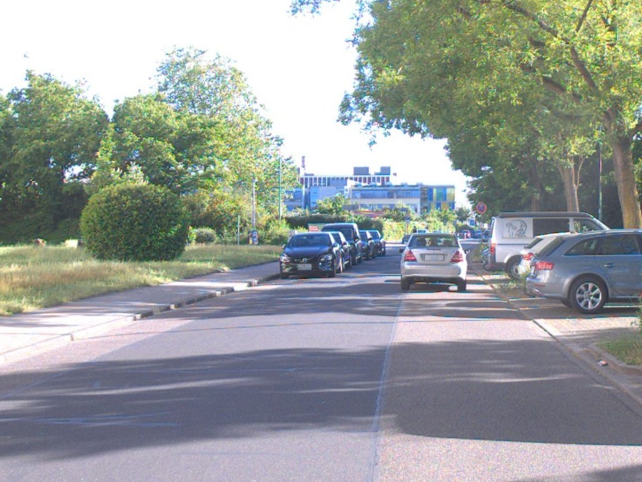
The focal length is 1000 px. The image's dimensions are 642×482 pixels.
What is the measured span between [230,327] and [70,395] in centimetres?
617

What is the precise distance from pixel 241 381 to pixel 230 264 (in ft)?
89.8

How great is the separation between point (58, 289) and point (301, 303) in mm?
5054

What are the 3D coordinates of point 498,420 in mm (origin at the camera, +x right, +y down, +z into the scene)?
(1392, 1345, 7796)

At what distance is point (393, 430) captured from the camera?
24.6ft

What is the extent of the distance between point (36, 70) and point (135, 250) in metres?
48.7

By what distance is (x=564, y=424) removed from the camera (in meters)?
7.70

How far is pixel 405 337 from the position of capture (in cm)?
1400

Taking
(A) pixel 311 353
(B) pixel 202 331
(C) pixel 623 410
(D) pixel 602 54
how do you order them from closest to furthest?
(C) pixel 623 410
(A) pixel 311 353
(B) pixel 202 331
(D) pixel 602 54

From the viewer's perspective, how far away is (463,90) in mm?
23758

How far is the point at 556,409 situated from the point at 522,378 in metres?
1.54

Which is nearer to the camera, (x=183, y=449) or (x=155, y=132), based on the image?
(x=183, y=449)

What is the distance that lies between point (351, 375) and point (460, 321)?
663 centimetres

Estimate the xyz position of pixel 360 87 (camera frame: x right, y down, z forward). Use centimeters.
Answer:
(135, -493, 3373)

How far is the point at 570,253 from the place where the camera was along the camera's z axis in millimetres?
18377

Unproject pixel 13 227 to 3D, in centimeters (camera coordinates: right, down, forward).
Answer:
(-2381, -97, 8044)

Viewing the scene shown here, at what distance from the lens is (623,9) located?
1970 centimetres

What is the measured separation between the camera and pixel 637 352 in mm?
11099

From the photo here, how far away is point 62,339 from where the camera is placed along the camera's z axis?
14507mm

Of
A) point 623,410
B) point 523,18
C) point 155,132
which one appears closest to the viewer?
point 623,410

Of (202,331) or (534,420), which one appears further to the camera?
(202,331)

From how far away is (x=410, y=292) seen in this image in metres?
23.7
